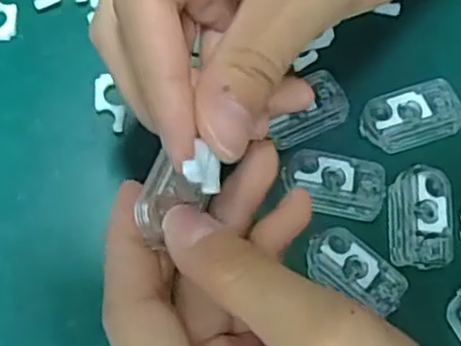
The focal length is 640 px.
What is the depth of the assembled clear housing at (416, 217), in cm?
23.2
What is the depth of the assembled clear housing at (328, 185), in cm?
23.4
